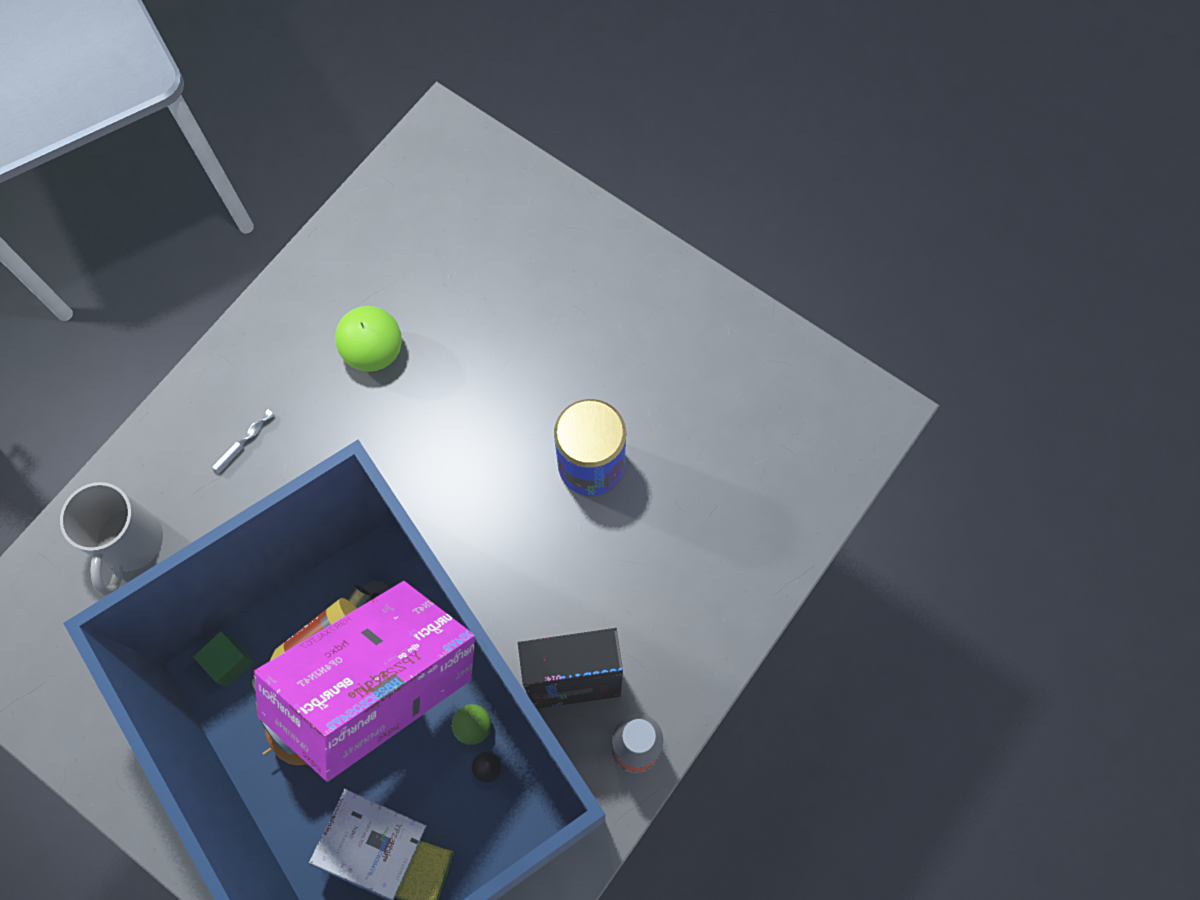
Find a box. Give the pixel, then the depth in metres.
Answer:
(363, 678), 0.983 metres

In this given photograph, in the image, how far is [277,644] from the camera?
125.8cm

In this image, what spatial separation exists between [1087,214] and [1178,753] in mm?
1031

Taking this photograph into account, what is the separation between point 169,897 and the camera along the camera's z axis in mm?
1962

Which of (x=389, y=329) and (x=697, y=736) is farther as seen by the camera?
(x=389, y=329)

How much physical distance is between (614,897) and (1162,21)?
6.776 feet

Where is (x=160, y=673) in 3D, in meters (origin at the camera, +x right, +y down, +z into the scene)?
(-0.443, 0.225, 1.209)

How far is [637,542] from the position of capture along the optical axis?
129.5 centimetres

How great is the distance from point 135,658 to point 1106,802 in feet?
5.233

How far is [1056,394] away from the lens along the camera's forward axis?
2.238m

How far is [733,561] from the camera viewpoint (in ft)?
4.225

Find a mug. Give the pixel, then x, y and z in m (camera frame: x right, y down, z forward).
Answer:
[103,523], at (-0.538, 0.080, 1.298)

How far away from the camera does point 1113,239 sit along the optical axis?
7.680 ft

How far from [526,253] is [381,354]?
0.220 m

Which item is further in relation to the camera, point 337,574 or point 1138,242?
point 1138,242

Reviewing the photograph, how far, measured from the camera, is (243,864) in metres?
1.072

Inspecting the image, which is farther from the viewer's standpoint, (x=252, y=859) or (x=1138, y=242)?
(x=1138, y=242)

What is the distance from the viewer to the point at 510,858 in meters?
1.189

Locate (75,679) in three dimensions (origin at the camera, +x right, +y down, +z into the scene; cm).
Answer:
(-54.7, 23.9, 125.1)
